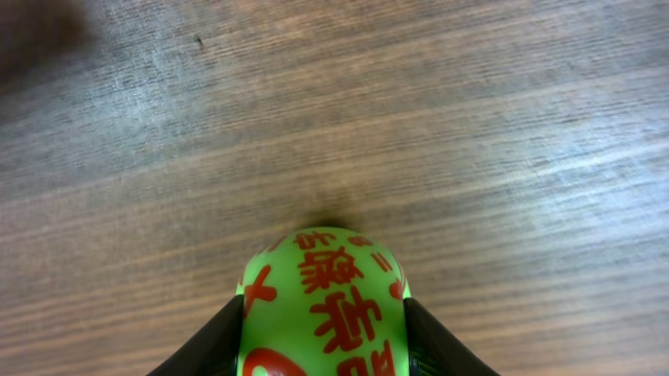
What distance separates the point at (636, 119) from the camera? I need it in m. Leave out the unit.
0.105
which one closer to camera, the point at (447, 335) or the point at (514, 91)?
point at (447, 335)
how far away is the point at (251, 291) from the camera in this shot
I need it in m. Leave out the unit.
0.087
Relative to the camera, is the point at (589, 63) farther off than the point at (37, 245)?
No.
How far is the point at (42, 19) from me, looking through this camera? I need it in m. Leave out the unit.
0.098
